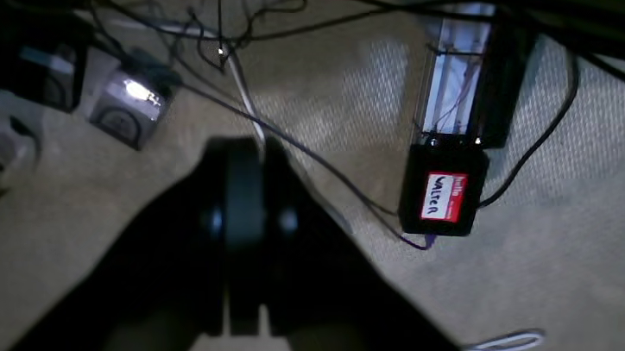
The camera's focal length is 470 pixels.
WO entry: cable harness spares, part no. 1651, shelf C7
How much more depth does the point at <565, 274> have than the point at <53, 85> (cm)?
=> approximately 21.1 centimetres
Report the point-to-point distance between the point at <254, 127> and the red label at <443, 194>. [cm]
=> approximately 29.1 centimetres
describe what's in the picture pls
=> A dim, blurry-edged view past a dark gripper shows thin black wires, a black block with a red and white name sticker, and some small clear or shiny pieces on a greyish woven surface.
Now determine: the point at <460, 296> or the red label at <443, 194>, which is farther from the camera?
=> the point at <460, 296>
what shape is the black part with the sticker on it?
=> It's roughly a square block with slightly rounded corners.
Give me the depth of the point at <247, 89>. [cm]
=> approximately 70.8 centimetres
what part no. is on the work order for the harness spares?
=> The part number is 1651.
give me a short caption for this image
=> Wrist view of cables and small devices on fabric
